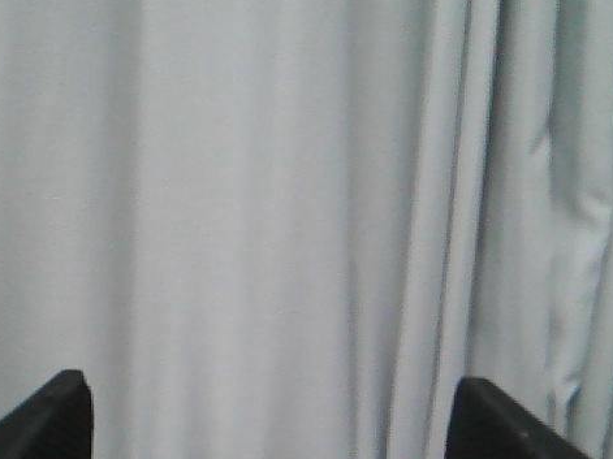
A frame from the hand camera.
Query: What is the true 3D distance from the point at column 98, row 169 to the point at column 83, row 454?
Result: 0.417 meters
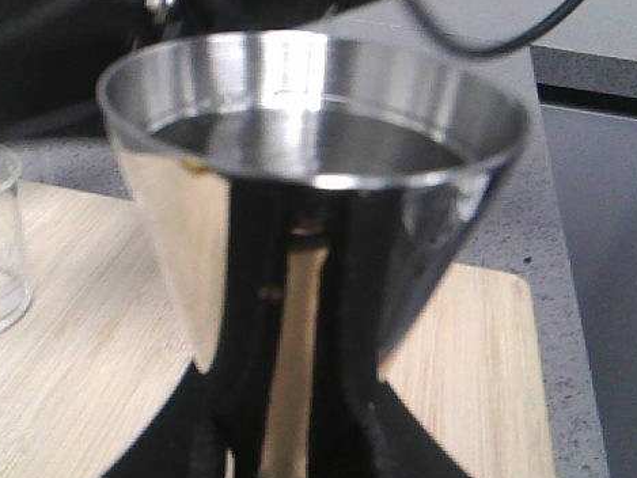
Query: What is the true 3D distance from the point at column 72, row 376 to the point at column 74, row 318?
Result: 0.031 meters
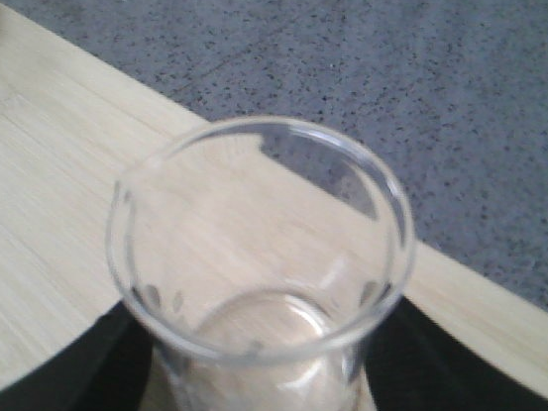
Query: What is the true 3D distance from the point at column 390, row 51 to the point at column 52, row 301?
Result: 0.201 meters
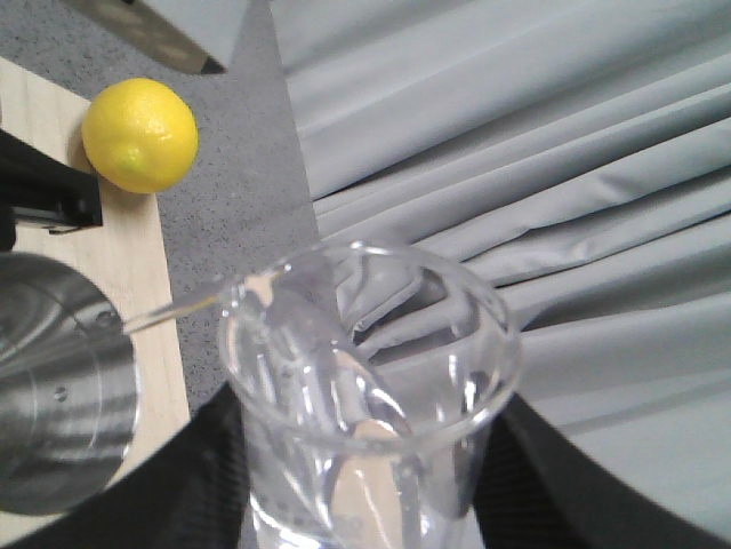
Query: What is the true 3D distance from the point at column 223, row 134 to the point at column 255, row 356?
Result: 0.515 meters
